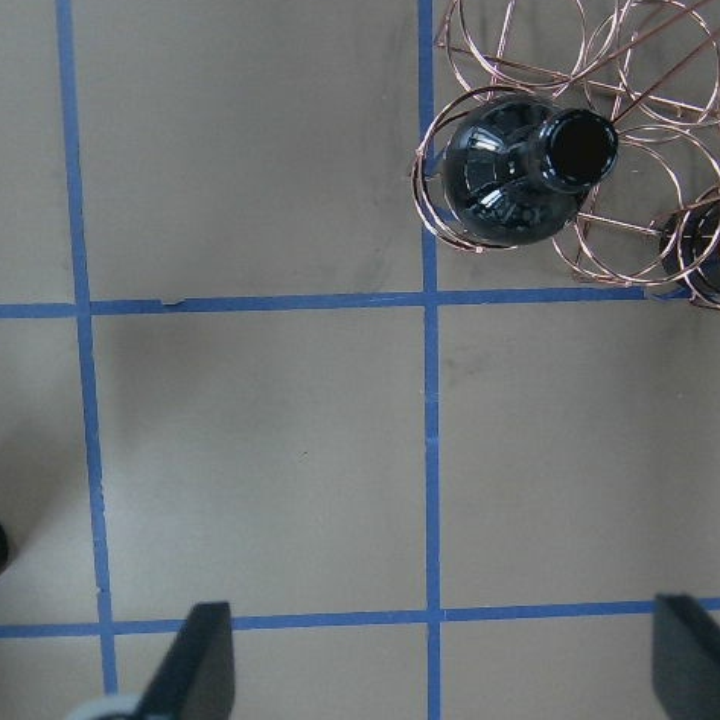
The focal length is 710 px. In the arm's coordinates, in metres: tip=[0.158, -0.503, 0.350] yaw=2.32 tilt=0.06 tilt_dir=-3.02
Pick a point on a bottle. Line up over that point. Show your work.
Bottle: pixel (498, 201)
Spot straight below the gripper: (387, 403)
Gap right in the picture ≈ 0.047 m
Gap up in the picture ≈ 0.116 m
Picture right, in the arm's axes = (cos(yaw), sin(yaw)) = (cos(2.32), sin(2.32)) = (-0.681, 0.732)
Picture up, in the arm's axes = (-sin(yaw), cos(yaw)) = (-0.732, -0.681)
Move = gap right · picture right + gap up · picture up = 0.047 · (-0.681, 0.732) + 0.116 · (-0.732, -0.681) = (-0.117, -0.045) m
Target = tip + move = (0.158, -0.503) + (-0.117, -0.045) = (0.041, -0.548) m
Distance to move = √((-0.117)² + (-0.045)²) = 0.125 m
Lined up before moving (within 0.02 m)? 0.125 ≥ 0.02, so no
